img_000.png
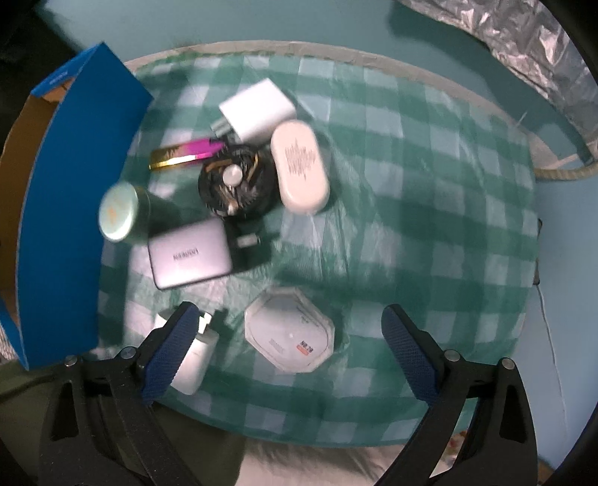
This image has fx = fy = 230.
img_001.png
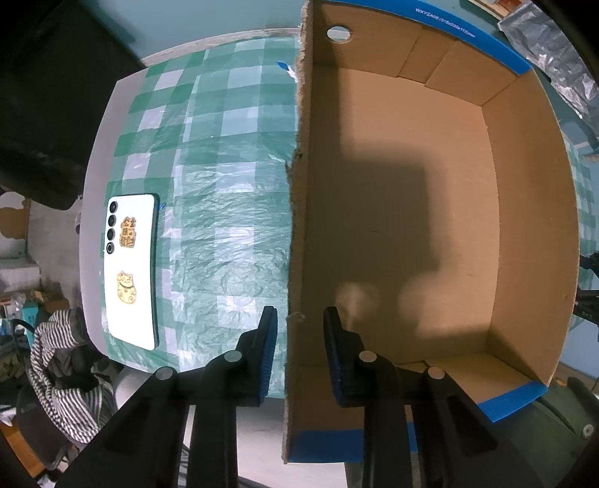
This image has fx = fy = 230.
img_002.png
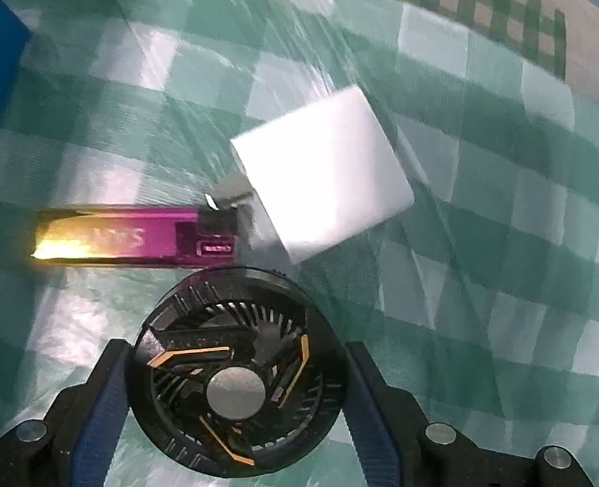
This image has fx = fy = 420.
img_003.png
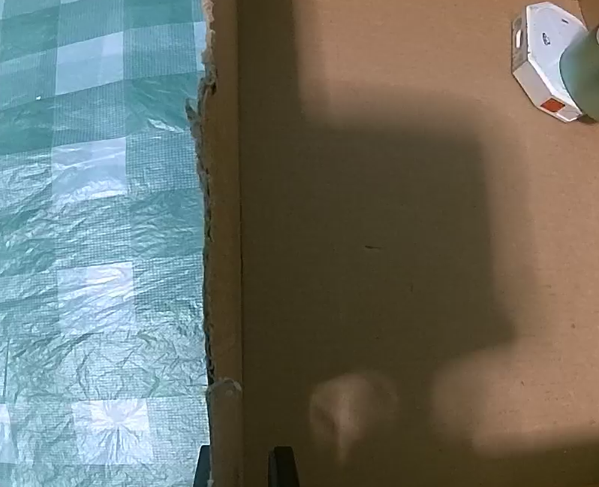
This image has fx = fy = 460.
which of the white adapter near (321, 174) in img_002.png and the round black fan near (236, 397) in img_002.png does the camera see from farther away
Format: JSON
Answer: {"estimate": "white adapter"}
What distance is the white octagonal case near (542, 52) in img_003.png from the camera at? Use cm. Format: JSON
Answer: {"estimate_cm": 19.9}
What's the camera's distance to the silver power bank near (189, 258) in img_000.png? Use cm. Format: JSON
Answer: {"estimate_cm": 13.9}
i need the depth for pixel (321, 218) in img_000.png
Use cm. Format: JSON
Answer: {"estimate_cm": 17.6}
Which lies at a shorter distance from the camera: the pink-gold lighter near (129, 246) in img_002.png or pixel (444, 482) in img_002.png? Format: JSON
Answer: {"estimate": "pixel (444, 482) in img_002.png"}
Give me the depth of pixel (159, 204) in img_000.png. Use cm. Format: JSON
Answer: {"estimate_cm": 15.2}
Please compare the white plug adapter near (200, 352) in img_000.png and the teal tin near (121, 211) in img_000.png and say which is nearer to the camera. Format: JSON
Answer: {"estimate": "teal tin"}
